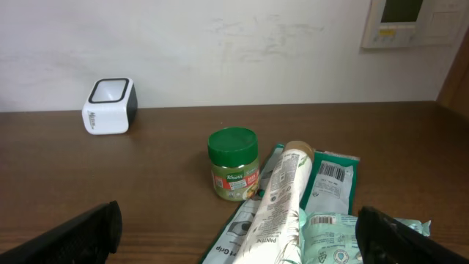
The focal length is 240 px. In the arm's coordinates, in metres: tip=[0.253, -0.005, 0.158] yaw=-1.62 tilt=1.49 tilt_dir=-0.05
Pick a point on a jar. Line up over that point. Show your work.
Jar: at (231, 141)
Spot straight below the gripper: below the image
Error right in the image ≈ -0.003 m
Error up in the image ≈ 0.190 m
Image right, in the arm's axes = (cos(yaw), sin(yaw)) = (cos(-1.62), sin(-1.62)) = (-0.049, -0.999)
Image up, in the arm's axes = (-sin(yaw), cos(yaw)) = (0.999, -0.049)
Move = error right * image right + error up * image up = -0.003 * (-0.049, -0.999) + 0.190 * (0.999, -0.049) = (0.190, -0.006) m
Goal = tip + move = (0.253, -0.005) + (0.190, -0.006) = (0.443, -0.011) m
Distance to move = sqrt(0.190^2 + (-0.006)^2) = 0.190 m
Lined up to begin with (within 0.02 m)? 0.190 >= 0.02, so no
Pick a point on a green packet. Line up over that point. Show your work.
Green packet: at (330, 191)
Spot straight below the gripper: below the image
Error right in the image ≈ 0.129 m
Error up in the image ≈ 0.181 m
Image right, in the arm's axes = (cos(yaw), sin(yaw)) = (cos(-1.62), sin(-1.62)) = (-0.049, -0.999)
Image up, in the arm's axes = (-sin(yaw), cos(yaw)) = (0.999, -0.049)
Move = error right * image right + error up * image up = 0.129 * (-0.049, -0.999) + 0.181 * (0.999, -0.049) = (0.174, -0.138) m
Goal = tip + move = (0.253, -0.005) + (0.174, -0.138) = (0.427, -0.143) m
Distance to move = sqrt(0.174^2 + (-0.138)^2) = 0.222 m
Lined up to begin with (within 0.02 m)? 0.222 >= 0.02, so no
